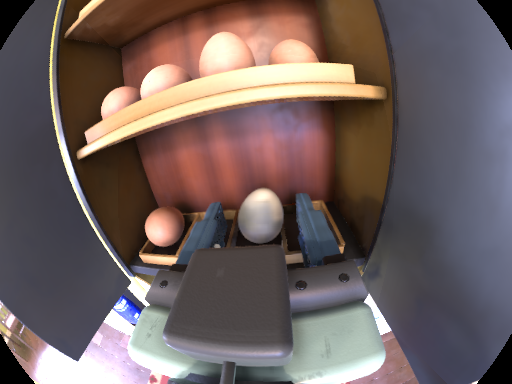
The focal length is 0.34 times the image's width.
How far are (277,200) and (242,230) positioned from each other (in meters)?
0.041

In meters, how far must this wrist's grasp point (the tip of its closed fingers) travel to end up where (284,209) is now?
0.054

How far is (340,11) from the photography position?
0.252ft

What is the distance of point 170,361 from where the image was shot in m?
0.034

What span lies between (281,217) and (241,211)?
35mm

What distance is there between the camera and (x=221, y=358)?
0.027m

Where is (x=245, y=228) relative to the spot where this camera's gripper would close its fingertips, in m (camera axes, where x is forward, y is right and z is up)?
(-0.008, -0.012, -0.014)

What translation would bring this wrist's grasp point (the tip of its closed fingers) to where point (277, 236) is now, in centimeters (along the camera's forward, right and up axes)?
(1.6, 1.8, -2.8)

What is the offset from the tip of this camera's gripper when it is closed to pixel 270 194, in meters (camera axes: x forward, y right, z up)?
(-0.011, 0.009, 0.015)

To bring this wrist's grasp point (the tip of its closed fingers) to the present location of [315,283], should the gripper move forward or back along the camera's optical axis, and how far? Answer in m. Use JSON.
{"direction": "back", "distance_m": 0.098}

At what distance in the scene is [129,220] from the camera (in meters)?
0.168

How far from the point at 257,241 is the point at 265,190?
0.047m

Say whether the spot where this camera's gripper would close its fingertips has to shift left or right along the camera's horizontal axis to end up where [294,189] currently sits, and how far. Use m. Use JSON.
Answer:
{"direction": "right", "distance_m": 0.043}

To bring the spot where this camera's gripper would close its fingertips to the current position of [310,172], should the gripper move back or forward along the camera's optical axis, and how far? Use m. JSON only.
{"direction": "forward", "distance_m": 0.041}

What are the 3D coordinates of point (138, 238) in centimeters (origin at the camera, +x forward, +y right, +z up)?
(17.8, -14.5, -5.7)

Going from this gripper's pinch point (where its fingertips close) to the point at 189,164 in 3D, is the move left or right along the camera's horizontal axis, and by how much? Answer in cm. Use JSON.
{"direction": "left", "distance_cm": 8.4}

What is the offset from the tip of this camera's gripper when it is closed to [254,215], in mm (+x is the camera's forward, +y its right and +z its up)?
(-15, -5, -2)

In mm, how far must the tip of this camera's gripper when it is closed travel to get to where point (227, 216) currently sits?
66

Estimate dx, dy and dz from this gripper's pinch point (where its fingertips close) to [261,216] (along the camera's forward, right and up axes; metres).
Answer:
(-0.016, 0.001, -0.003)

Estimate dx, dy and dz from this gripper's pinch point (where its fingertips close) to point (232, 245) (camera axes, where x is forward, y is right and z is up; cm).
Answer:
(0.1, -2.5, -3.3)
